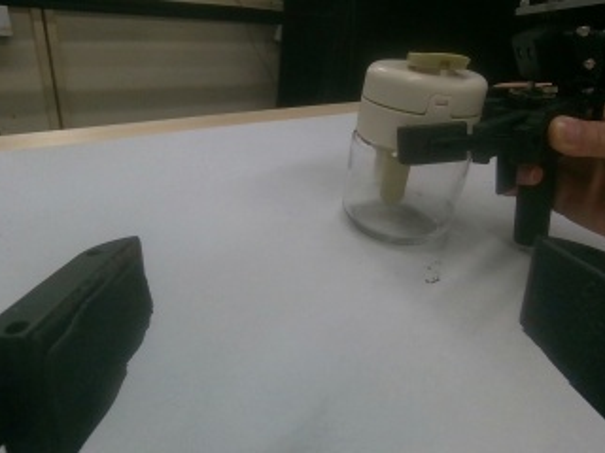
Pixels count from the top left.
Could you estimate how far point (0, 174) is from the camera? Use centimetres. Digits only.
30.6

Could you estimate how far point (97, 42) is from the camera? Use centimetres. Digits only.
130.9

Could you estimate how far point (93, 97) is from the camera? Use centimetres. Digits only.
137.7

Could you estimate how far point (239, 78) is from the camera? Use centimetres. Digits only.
168.7

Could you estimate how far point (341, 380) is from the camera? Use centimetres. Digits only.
18.8

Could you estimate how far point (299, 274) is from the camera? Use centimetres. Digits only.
25.3

